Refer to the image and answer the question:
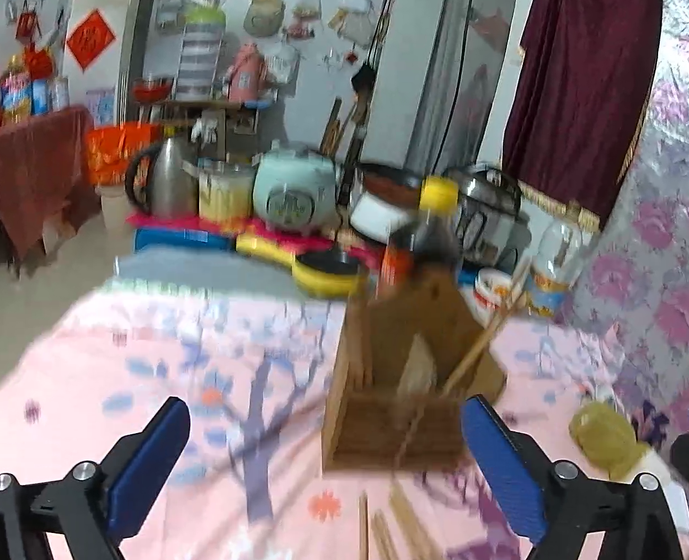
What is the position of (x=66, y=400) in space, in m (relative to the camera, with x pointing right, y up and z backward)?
(-0.311, -0.130, -0.267)

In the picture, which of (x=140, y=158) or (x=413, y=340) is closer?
(x=413, y=340)

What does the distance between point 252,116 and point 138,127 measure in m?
0.664

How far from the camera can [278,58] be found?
69.89 inches

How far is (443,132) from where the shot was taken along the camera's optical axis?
203.1 centimetres

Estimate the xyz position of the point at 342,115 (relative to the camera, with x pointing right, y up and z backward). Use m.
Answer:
(-0.004, 1.112, -2.107)

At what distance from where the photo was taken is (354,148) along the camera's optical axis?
211.5cm

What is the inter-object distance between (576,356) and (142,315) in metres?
0.792

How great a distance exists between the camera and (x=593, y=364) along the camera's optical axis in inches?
21.78

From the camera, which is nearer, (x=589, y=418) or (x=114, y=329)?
(x=589, y=418)

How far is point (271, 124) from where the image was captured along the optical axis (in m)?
2.102

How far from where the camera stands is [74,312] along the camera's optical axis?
15.80 inches

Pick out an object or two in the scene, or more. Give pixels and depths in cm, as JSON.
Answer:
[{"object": "pink patterned cloth", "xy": [193, 371], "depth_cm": 37.1}, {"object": "soy sauce bottle", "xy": [422, 238], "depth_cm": 29.5}, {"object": "wooden utensil holder", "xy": [392, 404], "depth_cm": 25.7}]

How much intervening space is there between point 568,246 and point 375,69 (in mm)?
1806

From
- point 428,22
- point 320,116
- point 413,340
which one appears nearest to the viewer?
point 413,340

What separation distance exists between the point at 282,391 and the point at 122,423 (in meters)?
0.189

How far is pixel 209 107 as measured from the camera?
168.5 cm

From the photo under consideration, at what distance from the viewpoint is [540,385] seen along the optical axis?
1.550 feet
